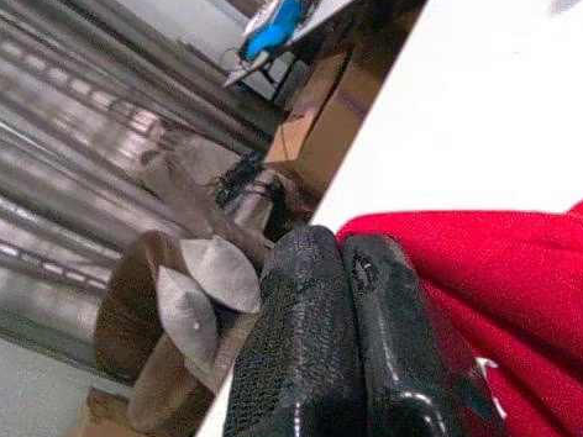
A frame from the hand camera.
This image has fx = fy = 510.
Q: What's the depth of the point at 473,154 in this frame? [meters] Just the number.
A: 0.51
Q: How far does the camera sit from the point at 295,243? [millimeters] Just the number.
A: 85
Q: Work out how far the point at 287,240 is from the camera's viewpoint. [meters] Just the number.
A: 0.09
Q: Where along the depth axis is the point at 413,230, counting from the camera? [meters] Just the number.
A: 0.10
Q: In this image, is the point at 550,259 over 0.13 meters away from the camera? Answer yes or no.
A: no
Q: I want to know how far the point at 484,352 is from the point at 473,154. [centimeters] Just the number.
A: 45
